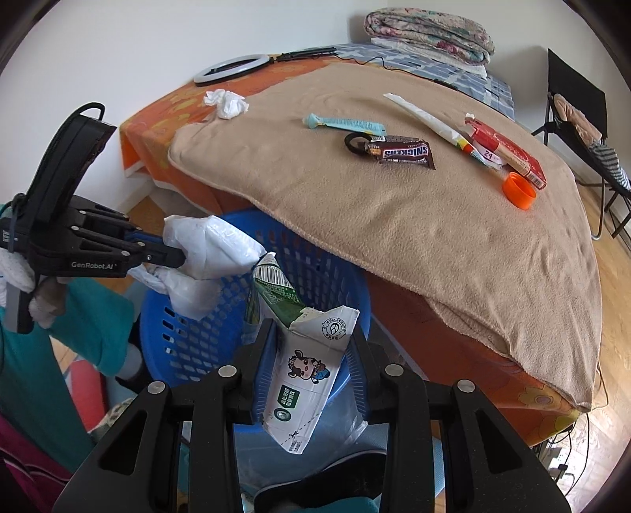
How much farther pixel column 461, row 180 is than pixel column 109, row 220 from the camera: 0.067 m.
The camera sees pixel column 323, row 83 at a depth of 0.391 m.
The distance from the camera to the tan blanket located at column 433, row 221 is 0.199 m.
